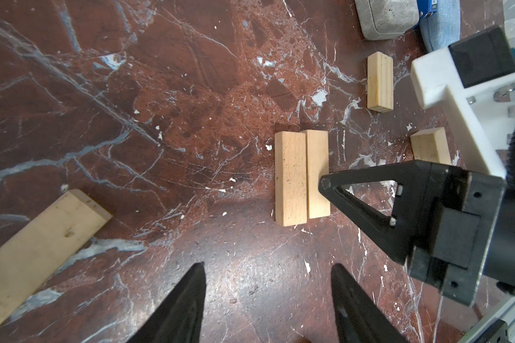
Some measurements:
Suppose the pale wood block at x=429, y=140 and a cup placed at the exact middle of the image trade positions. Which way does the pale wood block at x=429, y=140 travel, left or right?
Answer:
left
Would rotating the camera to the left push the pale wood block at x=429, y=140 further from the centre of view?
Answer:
yes
